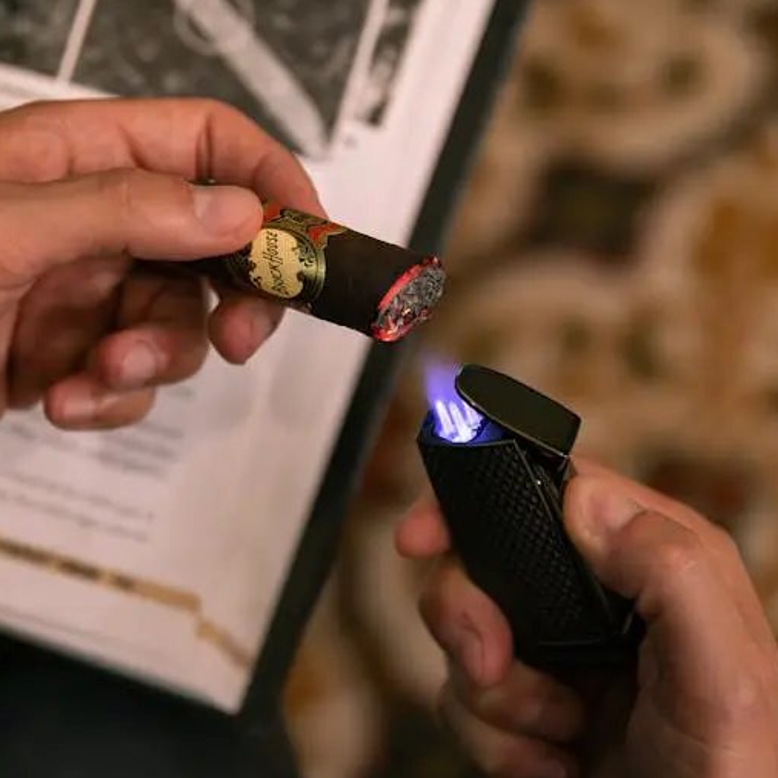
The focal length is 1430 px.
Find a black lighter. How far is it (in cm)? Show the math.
Location: (520, 515)
Edges: (458, 371), (585, 663)
Apparent size = √((585 − 458)² + (663 − 371)²) = 318 px
Real size ≈ 6.8 cm
Distance from the camera = focal length × real size / apparent size = 1430 × 6.8 / 318 = 30.6 cm
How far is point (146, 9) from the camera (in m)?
0.37
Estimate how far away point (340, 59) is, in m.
0.37
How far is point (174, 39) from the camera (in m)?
0.37
